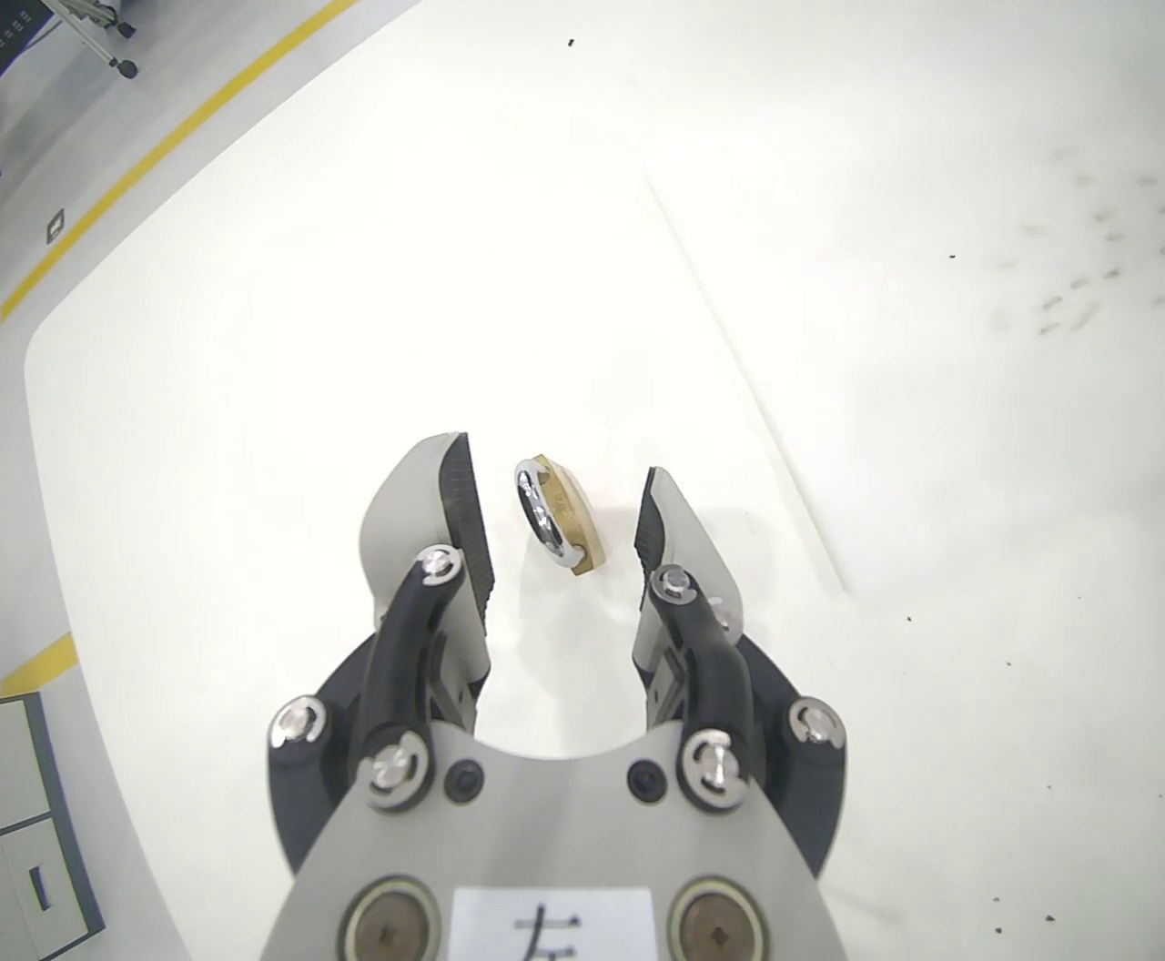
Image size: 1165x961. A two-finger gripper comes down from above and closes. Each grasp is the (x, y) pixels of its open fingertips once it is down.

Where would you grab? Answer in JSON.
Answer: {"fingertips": [[519, 525], [606, 507]]}

